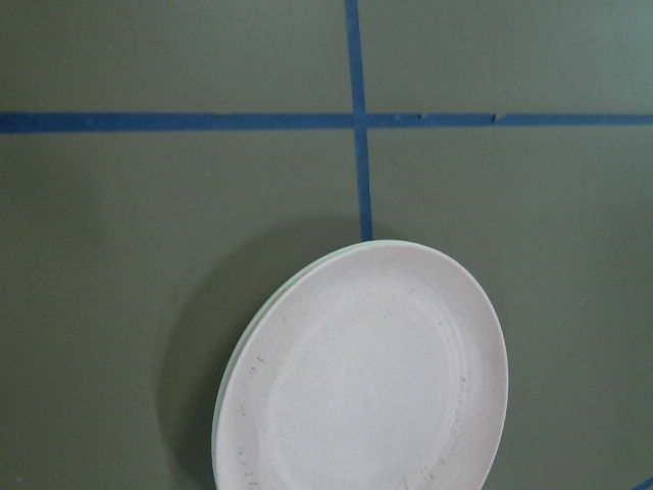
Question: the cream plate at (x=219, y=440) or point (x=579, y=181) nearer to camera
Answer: The cream plate at (x=219, y=440)

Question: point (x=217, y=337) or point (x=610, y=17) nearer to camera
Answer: Point (x=217, y=337)

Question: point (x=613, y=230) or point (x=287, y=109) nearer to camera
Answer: Point (x=287, y=109)

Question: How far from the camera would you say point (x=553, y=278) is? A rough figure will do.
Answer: About 17 inches

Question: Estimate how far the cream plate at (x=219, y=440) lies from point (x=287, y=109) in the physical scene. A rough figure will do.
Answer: About 8 inches

